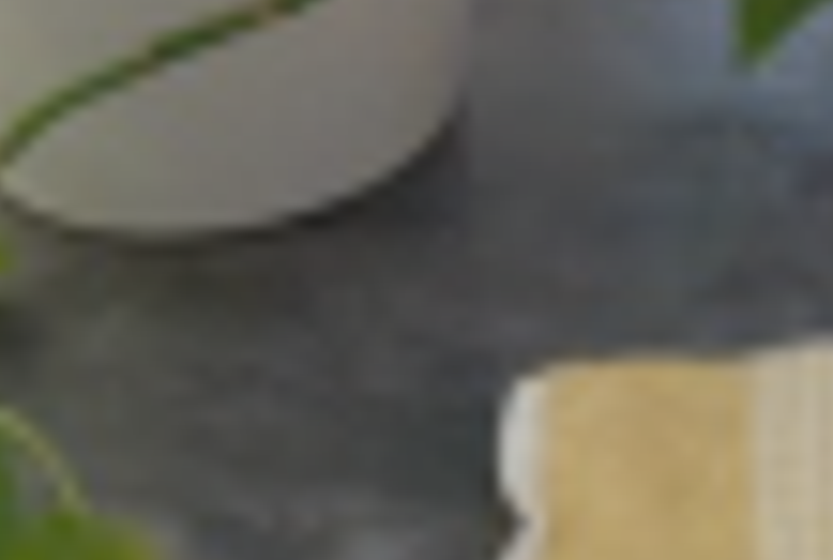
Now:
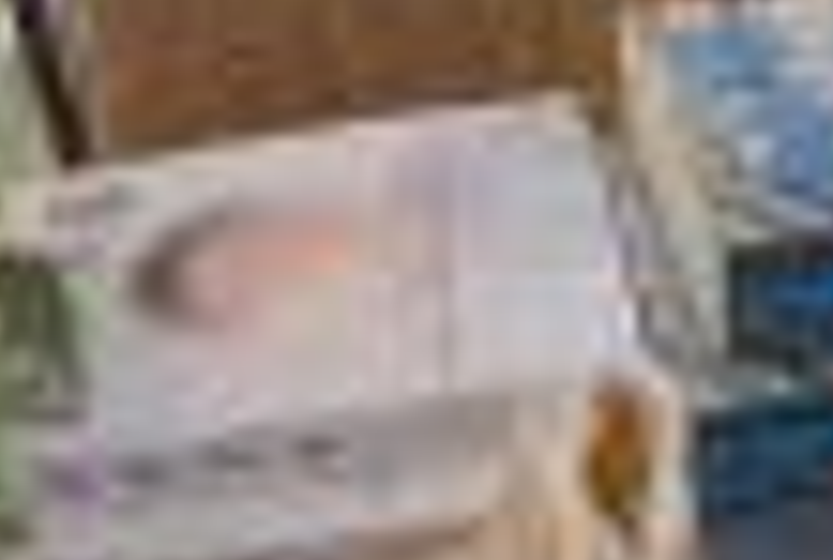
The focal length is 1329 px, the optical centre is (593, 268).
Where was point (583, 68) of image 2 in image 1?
out of view
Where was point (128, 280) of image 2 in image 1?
out of view
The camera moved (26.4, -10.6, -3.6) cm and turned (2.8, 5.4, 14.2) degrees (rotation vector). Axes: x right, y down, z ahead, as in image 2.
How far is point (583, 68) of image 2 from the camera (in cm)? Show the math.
In image 1: out of view, so can't triangulate
Depth ≈ 84.3 cm
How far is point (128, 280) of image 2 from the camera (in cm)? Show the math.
In image 1: out of view, so can't triangulate
Depth ≈ 39.8 cm
